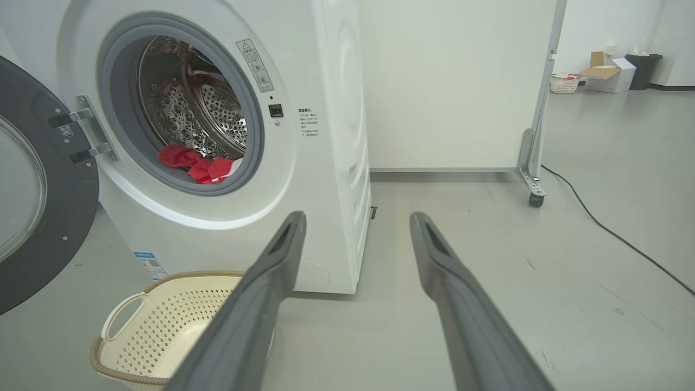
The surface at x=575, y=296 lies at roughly 65.4 centimetres from the camera.
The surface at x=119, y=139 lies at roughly 56.0 centimetres from the camera.
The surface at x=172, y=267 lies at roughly 73.8 centimetres from the camera.
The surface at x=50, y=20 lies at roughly 42.9 centimetres from the camera.
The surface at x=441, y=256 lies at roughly 9.5 centimetres from the camera.
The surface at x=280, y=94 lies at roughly 45.6 centimetres from the camera.
